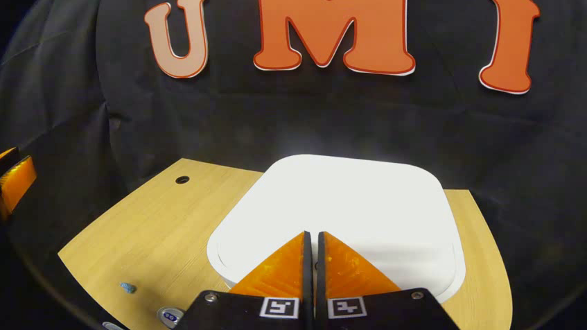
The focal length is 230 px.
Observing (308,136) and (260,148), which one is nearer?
(308,136)

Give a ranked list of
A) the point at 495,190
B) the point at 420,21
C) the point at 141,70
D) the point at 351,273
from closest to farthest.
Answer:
the point at 351,273 → the point at 420,21 → the point at 495,190 → the point at 141,70

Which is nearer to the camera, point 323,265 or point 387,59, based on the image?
point 323,265

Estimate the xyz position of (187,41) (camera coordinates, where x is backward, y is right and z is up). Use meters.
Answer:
(-0.455, -0.295, 0.359)

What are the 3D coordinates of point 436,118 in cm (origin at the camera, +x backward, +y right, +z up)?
(-40.0, 30.9, 10.7)

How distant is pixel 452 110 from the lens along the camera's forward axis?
369 mm

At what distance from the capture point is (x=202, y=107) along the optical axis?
0.613 meters

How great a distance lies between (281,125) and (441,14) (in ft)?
1.565

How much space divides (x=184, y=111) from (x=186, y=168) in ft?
0.828

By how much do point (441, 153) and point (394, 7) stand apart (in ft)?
1.291

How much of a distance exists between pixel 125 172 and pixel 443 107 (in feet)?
3.582

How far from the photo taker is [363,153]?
535 mm

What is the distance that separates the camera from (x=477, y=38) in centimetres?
23.6

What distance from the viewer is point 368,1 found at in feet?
0.896

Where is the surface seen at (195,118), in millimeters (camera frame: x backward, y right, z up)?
(-657, -323, 164)

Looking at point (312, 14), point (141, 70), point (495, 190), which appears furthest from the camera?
point (141, 70)

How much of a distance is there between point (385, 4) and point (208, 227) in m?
0.684

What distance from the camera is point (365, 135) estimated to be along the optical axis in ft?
1.625

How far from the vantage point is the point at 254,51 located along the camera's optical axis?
42.9 centimetres

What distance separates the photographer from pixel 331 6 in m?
0.304

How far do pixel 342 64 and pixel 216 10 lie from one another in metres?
0.333

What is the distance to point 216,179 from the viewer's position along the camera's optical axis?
717mm

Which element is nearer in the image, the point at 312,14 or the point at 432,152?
the point at 312,14
